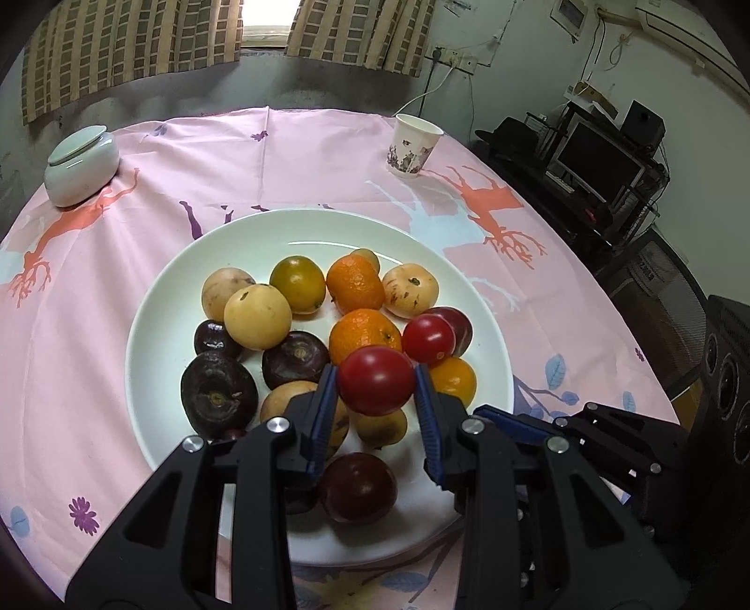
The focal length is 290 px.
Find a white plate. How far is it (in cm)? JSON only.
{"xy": [251, 244], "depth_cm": 21.7}
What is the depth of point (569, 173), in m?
1.129
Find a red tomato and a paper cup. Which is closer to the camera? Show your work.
Red tomato: pixel (376, 376), depth ~ 10.8 cm
Paper cup: pixel (415, 136), depth ~ 34.5 cm
Comparison: 10.8 < 34.5
Closer: red tomato
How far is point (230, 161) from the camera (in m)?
0.331
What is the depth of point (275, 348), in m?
0.161
